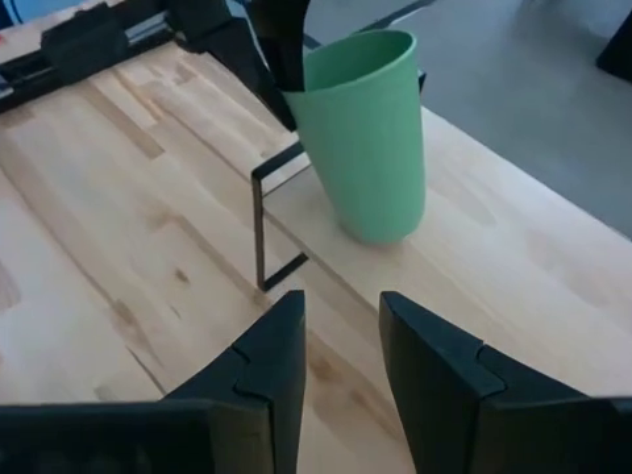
Depth of the shelf at (526,303) minus depth of the green tumbler at (361,132) in centimetres? 6.2 cm.
I'd like the distance from the camera to the surface at (373,224). Use centimetres. 29.7 cm.
Given the surface at (283,433) and the surface at (569,91), return the one farther from the camera. The surface at (569,91).
